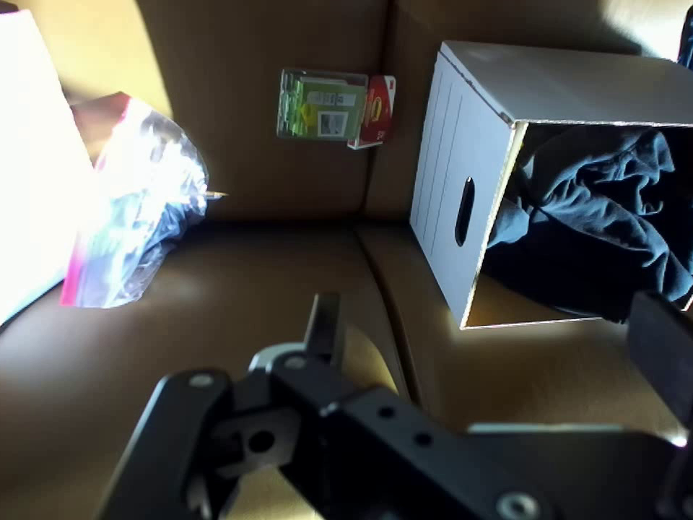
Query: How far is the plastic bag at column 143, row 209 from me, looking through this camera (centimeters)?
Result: 71.2 centimeters
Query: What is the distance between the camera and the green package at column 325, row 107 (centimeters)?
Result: 74.3 centimeters
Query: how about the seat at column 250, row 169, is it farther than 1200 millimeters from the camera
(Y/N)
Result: N
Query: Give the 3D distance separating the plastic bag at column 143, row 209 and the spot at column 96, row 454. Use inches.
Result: 12.0 inches
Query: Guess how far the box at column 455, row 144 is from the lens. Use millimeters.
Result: 702 millimeters
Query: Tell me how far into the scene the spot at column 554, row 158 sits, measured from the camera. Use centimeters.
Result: 65.3 centimeters
